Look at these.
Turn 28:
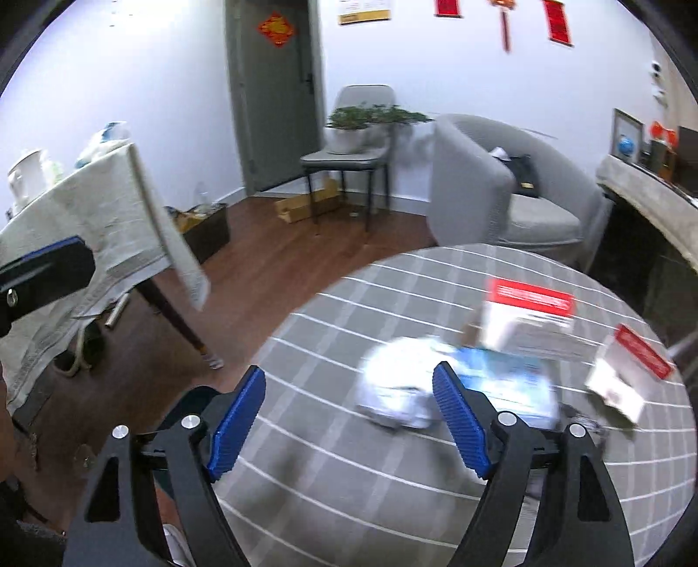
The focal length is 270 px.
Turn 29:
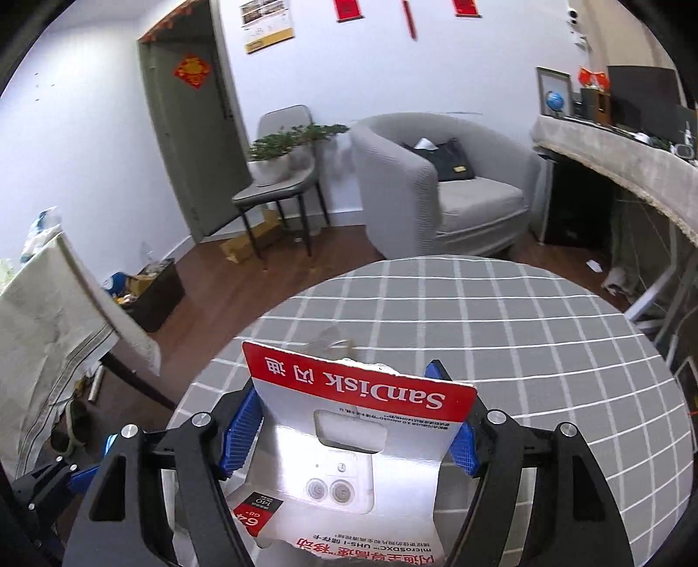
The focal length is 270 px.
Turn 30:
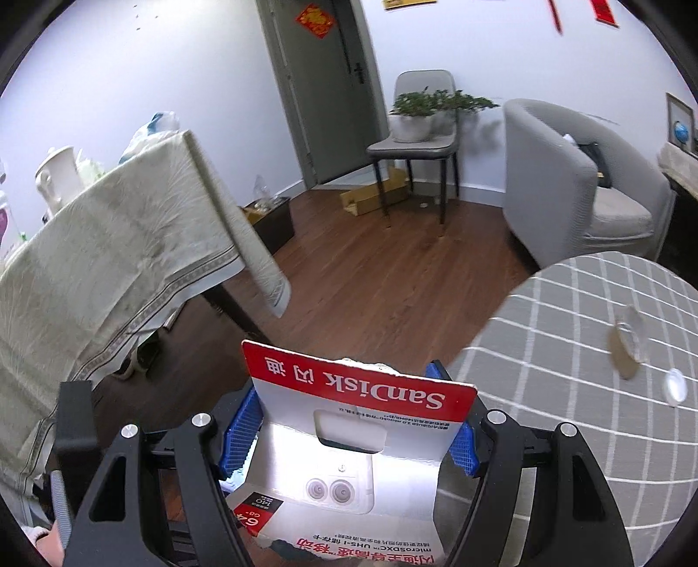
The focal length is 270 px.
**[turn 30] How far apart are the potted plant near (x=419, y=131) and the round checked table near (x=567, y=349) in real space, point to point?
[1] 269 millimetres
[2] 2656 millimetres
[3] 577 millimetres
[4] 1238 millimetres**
[4]

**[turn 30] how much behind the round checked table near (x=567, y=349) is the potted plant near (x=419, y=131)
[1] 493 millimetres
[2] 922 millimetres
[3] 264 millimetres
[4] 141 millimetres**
[2]

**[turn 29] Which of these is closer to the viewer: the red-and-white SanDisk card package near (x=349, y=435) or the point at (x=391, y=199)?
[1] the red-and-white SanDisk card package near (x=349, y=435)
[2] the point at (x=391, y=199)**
[1]

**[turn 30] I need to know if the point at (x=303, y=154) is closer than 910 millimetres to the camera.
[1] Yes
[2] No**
[2]

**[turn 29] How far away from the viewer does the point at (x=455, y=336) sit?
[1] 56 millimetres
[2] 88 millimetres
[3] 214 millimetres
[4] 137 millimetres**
[3]

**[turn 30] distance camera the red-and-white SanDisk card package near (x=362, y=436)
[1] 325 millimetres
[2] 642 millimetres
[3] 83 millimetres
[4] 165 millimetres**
[3]

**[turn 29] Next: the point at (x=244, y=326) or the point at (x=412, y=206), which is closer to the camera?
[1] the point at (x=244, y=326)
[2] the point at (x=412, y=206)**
[2]

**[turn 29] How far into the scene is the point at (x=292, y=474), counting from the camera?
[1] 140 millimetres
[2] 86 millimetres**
[2]

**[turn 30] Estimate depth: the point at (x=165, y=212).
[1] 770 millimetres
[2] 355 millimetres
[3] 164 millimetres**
[2]

